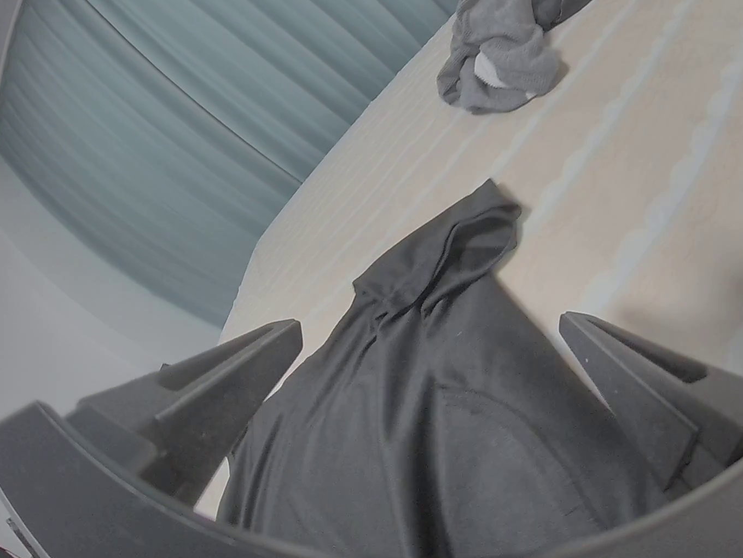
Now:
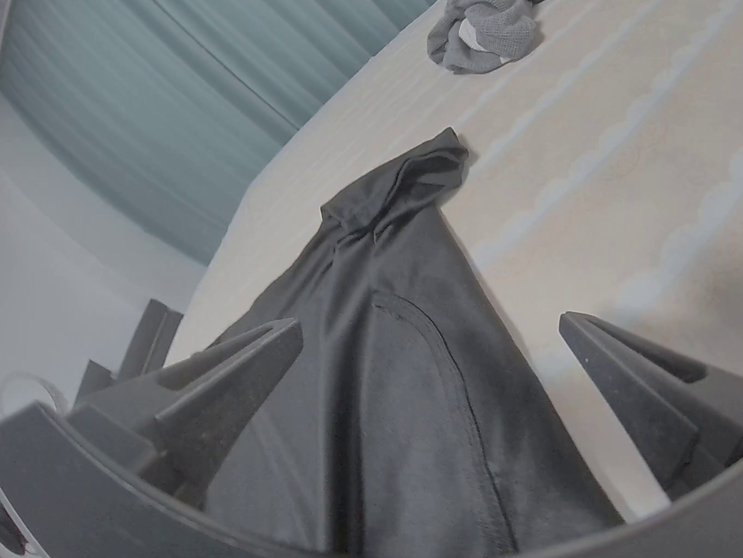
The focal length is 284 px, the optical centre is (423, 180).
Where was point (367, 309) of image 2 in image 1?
[430, 401]
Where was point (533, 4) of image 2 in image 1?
[544, 32]
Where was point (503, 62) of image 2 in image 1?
[529, 98]
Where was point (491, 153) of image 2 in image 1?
[546, 205]
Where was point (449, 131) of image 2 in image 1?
[490, 183]
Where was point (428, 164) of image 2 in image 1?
[477, 226]
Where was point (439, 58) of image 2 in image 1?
[453, 99]
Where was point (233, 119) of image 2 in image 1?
[236, 175]
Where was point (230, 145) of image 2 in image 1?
[234, 203]
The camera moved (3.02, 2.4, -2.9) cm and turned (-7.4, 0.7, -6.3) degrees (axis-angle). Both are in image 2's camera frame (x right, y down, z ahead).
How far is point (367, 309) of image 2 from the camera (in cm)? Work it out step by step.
In image 1: (430, 401)
Lens distortion: too large to triangulate
Depth ≈ 20.2 cm
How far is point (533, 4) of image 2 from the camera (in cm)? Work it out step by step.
In image 1: (544, 32)
Lens distortion: too large to triangulate
Depth ≈ 36.9 cm
